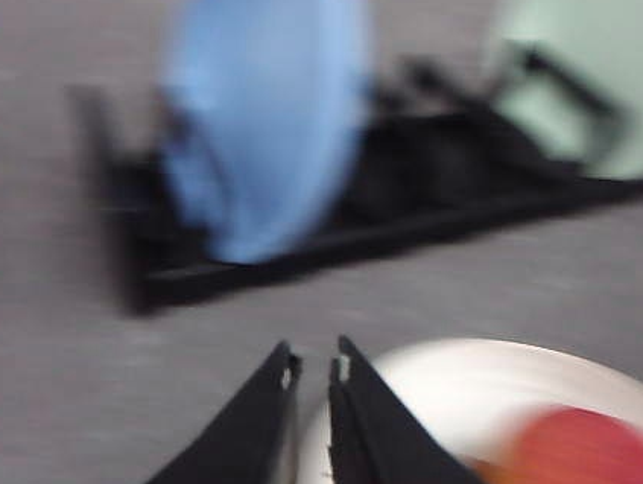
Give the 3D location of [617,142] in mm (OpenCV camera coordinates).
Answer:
(200, -67, 466)

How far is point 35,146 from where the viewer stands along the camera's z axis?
1.600 ft

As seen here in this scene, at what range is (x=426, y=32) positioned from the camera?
0.676 m

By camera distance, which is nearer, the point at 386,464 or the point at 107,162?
the point at 386,464

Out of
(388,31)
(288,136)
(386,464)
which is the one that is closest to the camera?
(386,464)

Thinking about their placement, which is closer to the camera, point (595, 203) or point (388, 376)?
point (388, 376)

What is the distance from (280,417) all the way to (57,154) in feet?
1.430

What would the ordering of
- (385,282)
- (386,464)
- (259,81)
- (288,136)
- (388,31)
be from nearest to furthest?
(386,464), (288,136), (259,81), (385,282), (388,31)

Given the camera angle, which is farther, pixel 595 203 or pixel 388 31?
pixel 388 31

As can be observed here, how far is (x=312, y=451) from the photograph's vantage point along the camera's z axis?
1.057 ft

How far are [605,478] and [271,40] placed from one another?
0.857ft

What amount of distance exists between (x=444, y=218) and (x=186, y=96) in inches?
7.37

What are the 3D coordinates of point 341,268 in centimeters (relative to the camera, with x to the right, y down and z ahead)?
(1.2, 1.6, 42.9)

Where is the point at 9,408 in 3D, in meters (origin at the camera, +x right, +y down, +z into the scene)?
(-0.151, 0.080, 0.340)

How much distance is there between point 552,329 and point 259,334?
0.171 m

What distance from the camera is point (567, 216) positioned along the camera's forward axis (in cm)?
48.8

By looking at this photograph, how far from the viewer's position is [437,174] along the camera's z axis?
0.460 metres

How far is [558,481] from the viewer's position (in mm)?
251

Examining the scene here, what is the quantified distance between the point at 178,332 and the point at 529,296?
21.1cm

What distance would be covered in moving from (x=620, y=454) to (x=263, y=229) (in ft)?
0.590

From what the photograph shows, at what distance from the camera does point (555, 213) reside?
49.0 cm

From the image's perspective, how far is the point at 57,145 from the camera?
19.36 inches

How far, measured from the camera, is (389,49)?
644 millimetres
